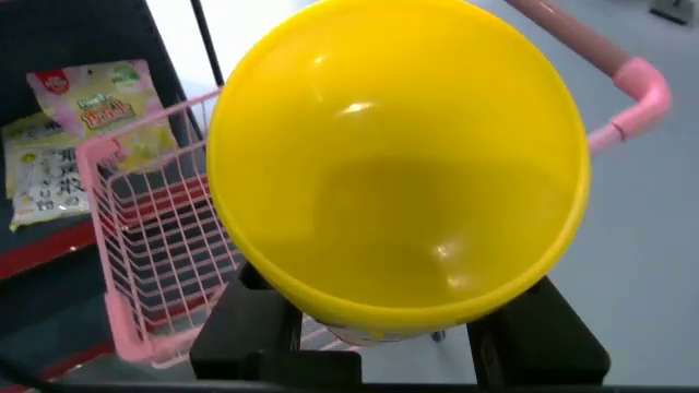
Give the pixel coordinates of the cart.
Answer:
(138, 257)

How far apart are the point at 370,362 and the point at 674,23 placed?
2.586 meters

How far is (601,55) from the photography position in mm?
389

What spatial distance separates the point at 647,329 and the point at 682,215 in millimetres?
546

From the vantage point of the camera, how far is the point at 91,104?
0.594 meters

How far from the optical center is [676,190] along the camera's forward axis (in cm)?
146.5

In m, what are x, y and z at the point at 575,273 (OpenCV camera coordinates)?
(0.784, 0.248, 1.246)

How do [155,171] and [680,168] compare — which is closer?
[155,171]

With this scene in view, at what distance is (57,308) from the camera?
91.9 centimetres

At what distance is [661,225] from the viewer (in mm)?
1375

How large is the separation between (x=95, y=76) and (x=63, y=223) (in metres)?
0.263

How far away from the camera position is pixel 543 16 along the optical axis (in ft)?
1.372

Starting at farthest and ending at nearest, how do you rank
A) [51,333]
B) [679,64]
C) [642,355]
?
[679,64] → [642,355] → [51,333]

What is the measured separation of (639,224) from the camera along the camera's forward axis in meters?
1.370

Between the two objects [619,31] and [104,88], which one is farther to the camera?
[619,31]

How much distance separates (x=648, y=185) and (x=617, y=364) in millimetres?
778

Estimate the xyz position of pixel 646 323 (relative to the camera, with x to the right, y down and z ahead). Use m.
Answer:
(0.969, 0.395, 1.178)

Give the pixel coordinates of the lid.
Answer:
[399, 164]

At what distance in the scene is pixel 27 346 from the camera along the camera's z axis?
0.878 metres
